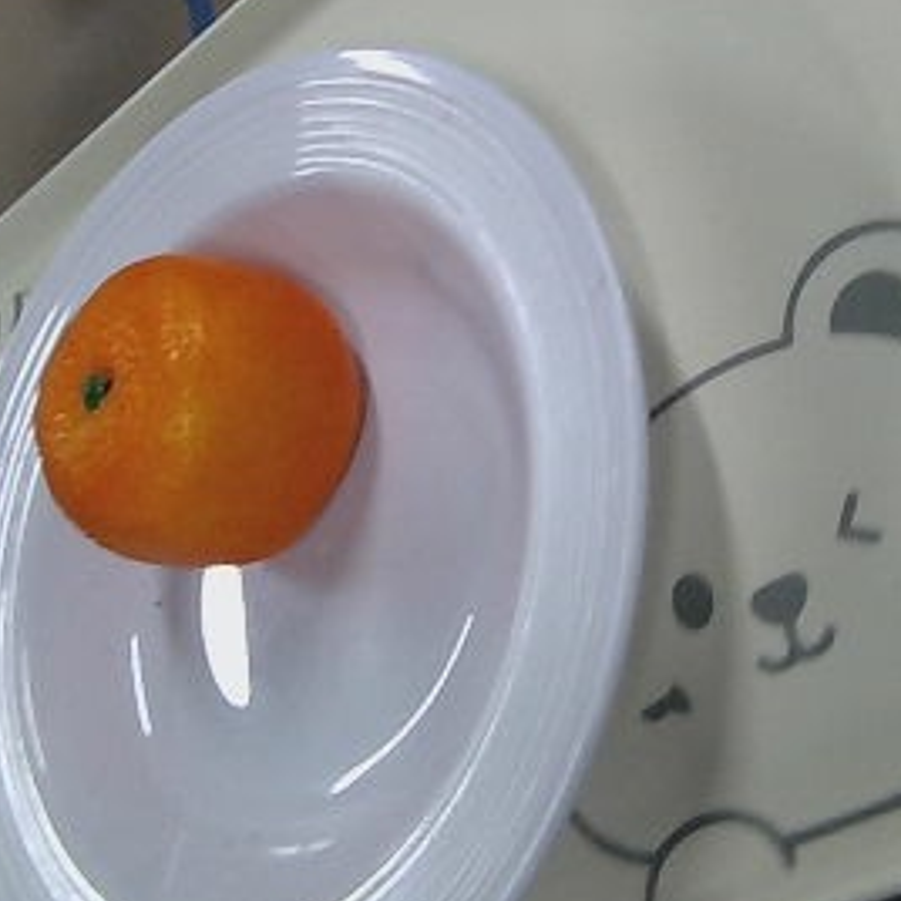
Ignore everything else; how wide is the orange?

about 6.7 centimetres

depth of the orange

about 30.5 centimetres

